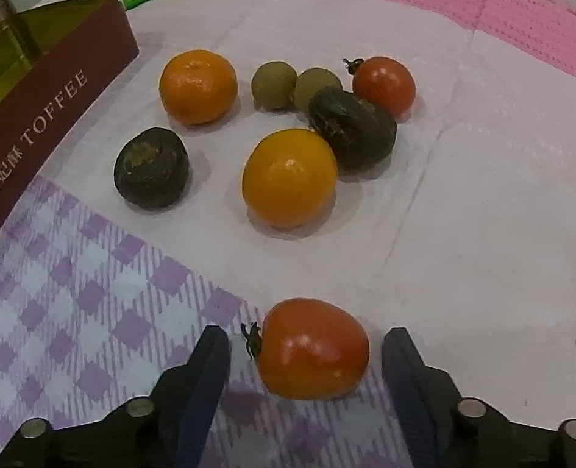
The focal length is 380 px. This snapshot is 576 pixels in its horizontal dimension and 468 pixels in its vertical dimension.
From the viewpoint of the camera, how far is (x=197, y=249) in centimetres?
15.3

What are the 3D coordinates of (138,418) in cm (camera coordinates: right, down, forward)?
(-3.2, 3.9, 6.8)

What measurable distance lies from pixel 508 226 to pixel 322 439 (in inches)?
4.58

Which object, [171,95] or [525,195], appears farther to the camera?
[171,95]

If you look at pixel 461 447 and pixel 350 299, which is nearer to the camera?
pixel 461 447

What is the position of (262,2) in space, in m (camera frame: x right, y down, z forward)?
(-0.023, -0.189, 0.264)

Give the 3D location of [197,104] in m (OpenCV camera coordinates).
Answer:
(-0.045, -0.064, 0.174)

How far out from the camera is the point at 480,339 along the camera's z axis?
12.3 cm

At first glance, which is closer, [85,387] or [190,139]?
[85,387]

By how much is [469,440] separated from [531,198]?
0.133 m

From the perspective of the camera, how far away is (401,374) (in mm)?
91

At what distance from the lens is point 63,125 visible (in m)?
0.199

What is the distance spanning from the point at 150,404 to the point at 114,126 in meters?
0.179

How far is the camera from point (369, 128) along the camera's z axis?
0.482ft

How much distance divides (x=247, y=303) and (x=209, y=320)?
0.016 metres

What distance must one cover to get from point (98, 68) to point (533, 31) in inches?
13.33

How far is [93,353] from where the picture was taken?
0.436ft

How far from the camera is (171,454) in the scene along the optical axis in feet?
0.199

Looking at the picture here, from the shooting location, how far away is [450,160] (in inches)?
6.53

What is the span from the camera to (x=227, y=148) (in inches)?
7.12

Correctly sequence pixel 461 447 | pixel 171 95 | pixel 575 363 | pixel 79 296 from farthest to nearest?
pixel 171 95 → pixel 79 296 → pixel 575 363 → pixel 461 447

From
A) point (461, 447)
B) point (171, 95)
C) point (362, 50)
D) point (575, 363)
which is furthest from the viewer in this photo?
point (362, 50)

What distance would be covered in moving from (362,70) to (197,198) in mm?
100
